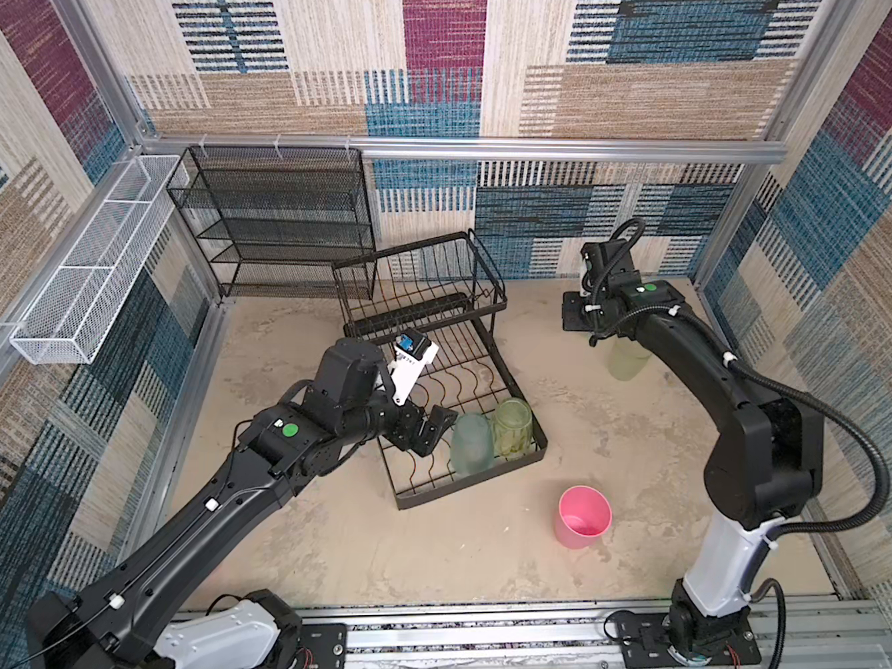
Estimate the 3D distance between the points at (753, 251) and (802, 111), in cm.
27.6
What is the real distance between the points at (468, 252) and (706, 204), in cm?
56.8
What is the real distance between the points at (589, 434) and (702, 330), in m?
0.434
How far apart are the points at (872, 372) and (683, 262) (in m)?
0.527
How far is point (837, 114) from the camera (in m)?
0.836
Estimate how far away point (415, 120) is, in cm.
95.2
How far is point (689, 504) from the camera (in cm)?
89.5
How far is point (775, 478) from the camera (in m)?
0.511
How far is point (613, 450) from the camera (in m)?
0.956
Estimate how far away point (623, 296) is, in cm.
66.8
